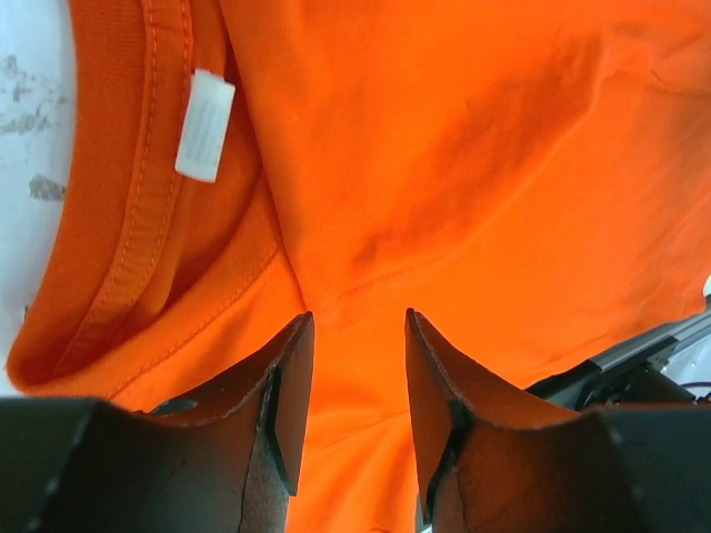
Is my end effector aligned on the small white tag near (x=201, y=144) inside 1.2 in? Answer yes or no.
No.
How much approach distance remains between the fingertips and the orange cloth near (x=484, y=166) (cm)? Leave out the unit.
7.1
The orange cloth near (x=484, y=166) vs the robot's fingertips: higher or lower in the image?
Higher.
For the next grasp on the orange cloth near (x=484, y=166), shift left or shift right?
right
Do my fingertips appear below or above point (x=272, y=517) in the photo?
Above.
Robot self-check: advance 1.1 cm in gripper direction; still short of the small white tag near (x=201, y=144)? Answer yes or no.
Yes.
